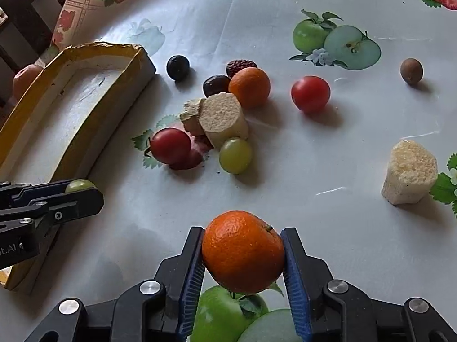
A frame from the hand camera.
Is the green grape at (235, 153) more than 12 mm wide, edge to edge? Answer in JSON. Answer: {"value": true}
For this photo, is the green grape at (235, 153) or the apple at (225, 313) closer to the camera? Answer in JSON. Answer: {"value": "apple"}
